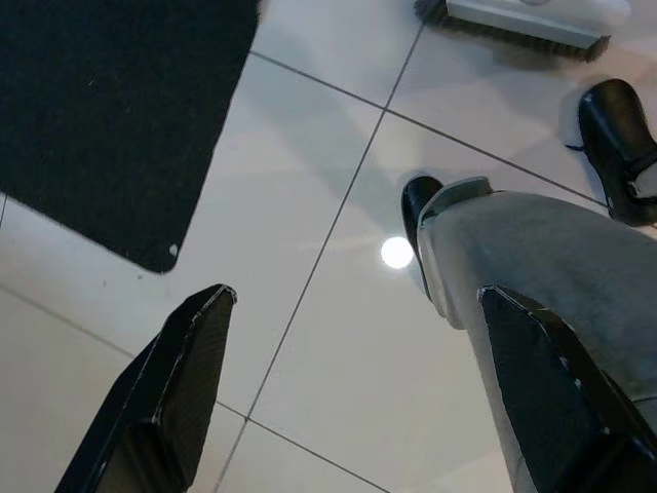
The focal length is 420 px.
Query: Where along the depth axis is the spot at pixel <384, 191>, counting from the camera, in cm? Roughly is fine. Use a full sentence.
Result: In camera coordinates, the spot at pixel <384, 191> has a depth of 62 cm.
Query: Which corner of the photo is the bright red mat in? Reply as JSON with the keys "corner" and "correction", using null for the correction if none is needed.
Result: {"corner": "top left", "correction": "The mat is black or very dark, not bright red."}
Query: How far apart, point to point, are the black mat at <114, 103> and the spot at pixel <384, 191>, in cm? Roughly is fine. Use a full sentence.
Result: Going straight from the black mat at <114, 103> to the spot at pixel <384, 191> covers 45 cm.
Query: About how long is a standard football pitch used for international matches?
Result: It is usually between 100 and 110 metres long.
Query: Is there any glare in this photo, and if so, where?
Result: Yes, a bright round spot of light is reflected on the floor near the person's foot.
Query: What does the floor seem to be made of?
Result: Glossy ceramic or porcelain tiles
Query: Is the black mat at <114, 103> nearer the camera than the spot at pixel <218, 472> is? Write 1 for yes and 0 for no.
Result: 1
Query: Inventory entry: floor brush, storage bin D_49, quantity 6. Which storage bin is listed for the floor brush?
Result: The floor brush is listed in storage bin D_49.
